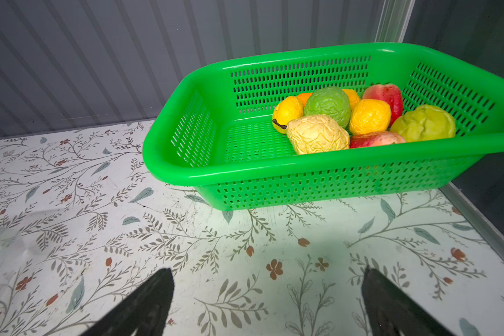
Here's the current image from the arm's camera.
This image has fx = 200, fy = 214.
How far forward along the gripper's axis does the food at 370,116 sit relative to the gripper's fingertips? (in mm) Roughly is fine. I'd say 207 millimetres.
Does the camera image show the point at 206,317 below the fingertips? Yes.
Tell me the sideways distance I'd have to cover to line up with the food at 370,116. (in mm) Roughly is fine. Roughly 144 millimetres right.
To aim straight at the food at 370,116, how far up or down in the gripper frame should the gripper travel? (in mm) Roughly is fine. Should be 26 millimetres up.
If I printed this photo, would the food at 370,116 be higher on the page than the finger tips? Yes.
